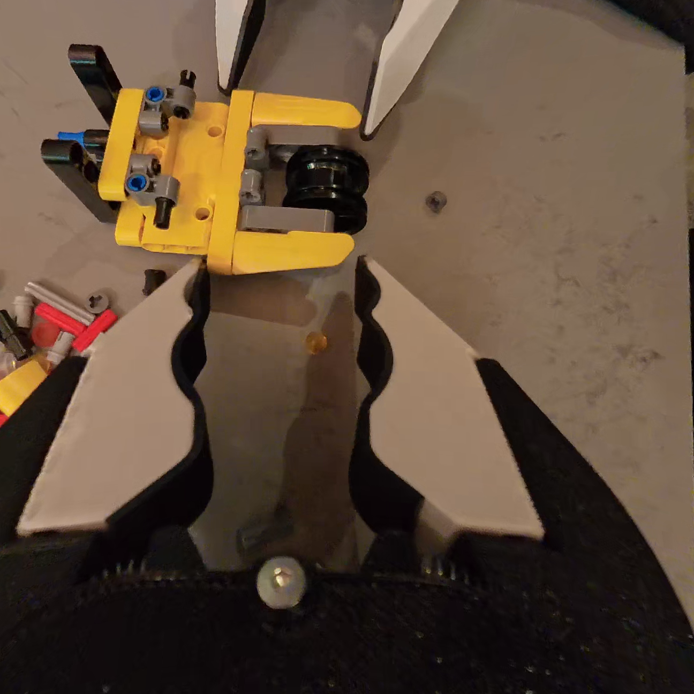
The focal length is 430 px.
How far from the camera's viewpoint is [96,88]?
0.382 feet

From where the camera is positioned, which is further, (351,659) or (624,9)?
(624,9)

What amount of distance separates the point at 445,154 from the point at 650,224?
0.11 m

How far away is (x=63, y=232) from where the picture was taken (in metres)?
0.13

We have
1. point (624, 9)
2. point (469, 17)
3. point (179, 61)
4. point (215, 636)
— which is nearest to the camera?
point (215, 636)

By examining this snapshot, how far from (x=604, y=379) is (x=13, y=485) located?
0.678 feet

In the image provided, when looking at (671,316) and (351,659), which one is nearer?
(351,659)

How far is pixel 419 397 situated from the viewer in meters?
0.09

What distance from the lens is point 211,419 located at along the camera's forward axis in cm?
14.1

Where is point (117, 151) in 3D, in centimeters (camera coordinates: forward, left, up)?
(11.9, 7.1, 6.1)

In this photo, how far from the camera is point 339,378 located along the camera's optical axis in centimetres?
15.8

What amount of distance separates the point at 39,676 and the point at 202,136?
14.3 centimetres

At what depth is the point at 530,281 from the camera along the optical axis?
0.639ft

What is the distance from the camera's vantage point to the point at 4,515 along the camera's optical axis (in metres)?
0.06

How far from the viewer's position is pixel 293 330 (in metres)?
0.15

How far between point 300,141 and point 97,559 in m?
0.14

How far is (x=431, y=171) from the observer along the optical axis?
0.619 feet

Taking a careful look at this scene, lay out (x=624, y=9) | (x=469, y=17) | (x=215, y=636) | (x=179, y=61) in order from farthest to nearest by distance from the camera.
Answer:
(x=624, y=9)
(x=469, y=17)
(x=179, y=61)
(x=215, y=636)

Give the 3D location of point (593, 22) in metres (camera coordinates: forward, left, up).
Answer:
(0.242, -0.132, 0.180)

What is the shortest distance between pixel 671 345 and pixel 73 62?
10.07 inches

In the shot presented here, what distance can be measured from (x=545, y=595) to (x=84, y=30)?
218 millimetres

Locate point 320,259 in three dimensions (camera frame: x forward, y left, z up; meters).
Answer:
(0.137, 0.010, 0.029)

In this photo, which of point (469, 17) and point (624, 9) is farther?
point (624, 9)
